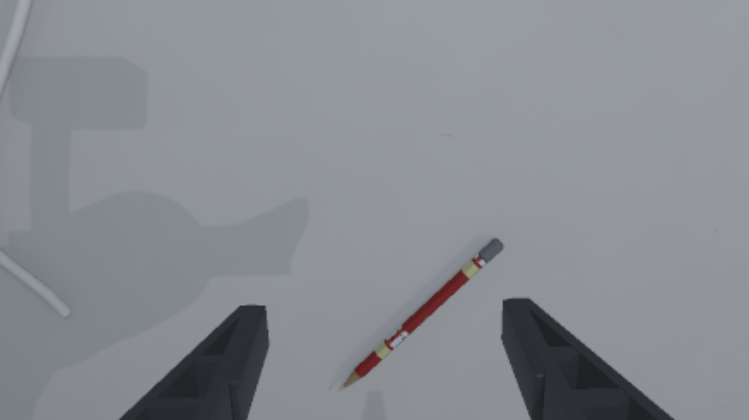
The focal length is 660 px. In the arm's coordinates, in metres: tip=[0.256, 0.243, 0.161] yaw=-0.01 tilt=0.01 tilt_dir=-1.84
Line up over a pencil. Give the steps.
Pencil: at (426, 311)
Spot straight below the gripper: (379, 138)
Gap right in the picture ~ 0.023 m
Gap up in the picture ~ -0.095 m
Picture right, in the arm's axes = (cos(yaw), sin(yaw)) = (cos(-0.01), sin(-0.01)) = (1.000, -0.010)
Picture up, in the arm's axes = (-sin(yaw), cos(yaw)) = (0.010, 1.000)
Move = gap right * picture right + gap up * picture up = 0.023 * (1.000, -0.010) + (-0.095) * (0.010, 1.000) = (0.022, -0.095) m
Target = tip + move = (0.256, 0.243) + (0.022, -0.095) = (0.278, 0.148) m
Distance to move = sqrt(0.022**2 + (-0.095)**2) = 0.098 m
Lined up already (within 0.02 m)? 0.098 >= 0.02, so no
